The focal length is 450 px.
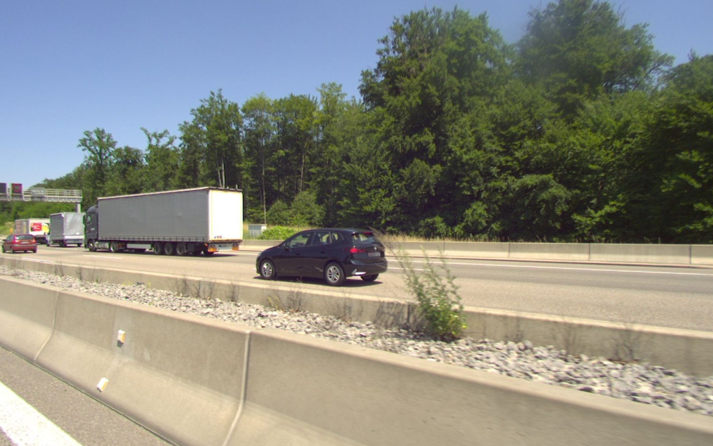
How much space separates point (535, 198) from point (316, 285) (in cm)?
3054

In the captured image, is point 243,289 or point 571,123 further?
point 571,123

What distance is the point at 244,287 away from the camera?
12.1m

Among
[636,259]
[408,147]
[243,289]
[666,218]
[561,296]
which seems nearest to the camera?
[561,296]

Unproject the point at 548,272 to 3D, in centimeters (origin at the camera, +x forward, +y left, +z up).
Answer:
(1648, -670, -168)

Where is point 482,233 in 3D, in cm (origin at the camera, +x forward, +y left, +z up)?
(4204, -1131, -96)

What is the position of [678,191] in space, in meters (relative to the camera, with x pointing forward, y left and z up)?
(32.29, -21.49, 2.07)

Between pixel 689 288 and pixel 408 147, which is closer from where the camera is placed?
pixel 689 288

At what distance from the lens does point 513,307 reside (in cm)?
886

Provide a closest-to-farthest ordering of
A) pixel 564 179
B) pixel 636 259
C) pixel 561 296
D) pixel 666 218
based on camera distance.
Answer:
pixel 561 296
pixel 636 259
pixel 666 218
pixel 564 179

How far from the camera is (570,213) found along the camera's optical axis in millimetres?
40587

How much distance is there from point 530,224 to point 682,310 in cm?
3299

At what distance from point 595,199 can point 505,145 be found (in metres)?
8.77

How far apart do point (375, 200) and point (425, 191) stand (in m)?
4.78

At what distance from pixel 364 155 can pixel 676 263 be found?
29.2 meters

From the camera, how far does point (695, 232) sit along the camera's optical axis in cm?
3070

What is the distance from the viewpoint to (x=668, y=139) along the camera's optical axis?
115 ft

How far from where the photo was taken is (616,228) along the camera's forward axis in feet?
128

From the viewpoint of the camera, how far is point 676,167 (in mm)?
34172

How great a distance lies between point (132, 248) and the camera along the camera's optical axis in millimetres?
30331

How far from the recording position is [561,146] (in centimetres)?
3863

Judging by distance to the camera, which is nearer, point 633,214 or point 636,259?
point 636,259

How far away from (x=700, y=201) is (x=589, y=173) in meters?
9.79
